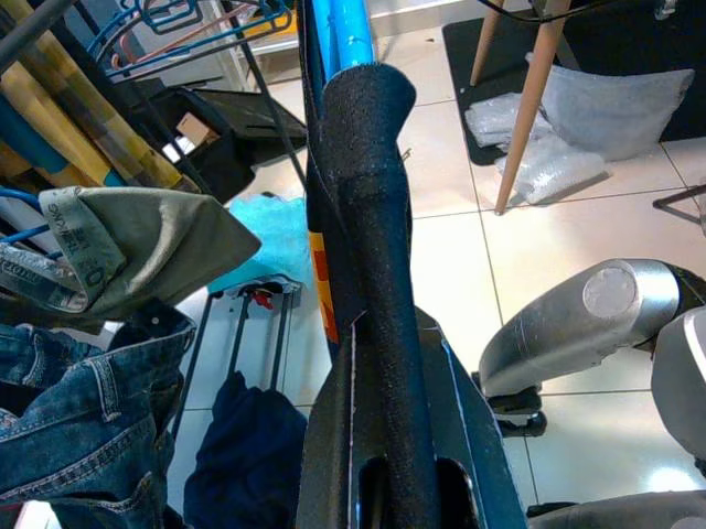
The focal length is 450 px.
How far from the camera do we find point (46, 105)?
0.562 meters

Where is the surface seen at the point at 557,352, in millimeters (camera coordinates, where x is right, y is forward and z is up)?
(230, 505, -101)

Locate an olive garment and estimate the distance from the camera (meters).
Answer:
(134, 237), 0.421 meters

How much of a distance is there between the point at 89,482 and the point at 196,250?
0.222 meters

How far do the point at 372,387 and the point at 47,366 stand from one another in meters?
0.410

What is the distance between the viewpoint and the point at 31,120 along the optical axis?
550mm

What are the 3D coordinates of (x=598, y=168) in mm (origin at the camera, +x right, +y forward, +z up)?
(766, 1395, 299)

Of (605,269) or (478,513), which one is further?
(605,269)

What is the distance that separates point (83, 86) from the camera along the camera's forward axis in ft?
1.974

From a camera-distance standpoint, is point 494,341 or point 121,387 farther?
point 494,341

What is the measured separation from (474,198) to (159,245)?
1203mm

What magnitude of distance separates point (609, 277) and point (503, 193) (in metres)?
0.932

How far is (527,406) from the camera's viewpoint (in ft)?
2.303

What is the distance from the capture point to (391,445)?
0.205 ft

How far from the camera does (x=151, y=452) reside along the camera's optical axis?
1.248ft

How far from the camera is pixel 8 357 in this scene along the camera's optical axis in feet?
1.168

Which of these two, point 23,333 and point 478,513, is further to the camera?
point 23,333

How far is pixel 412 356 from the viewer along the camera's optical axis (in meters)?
0.064
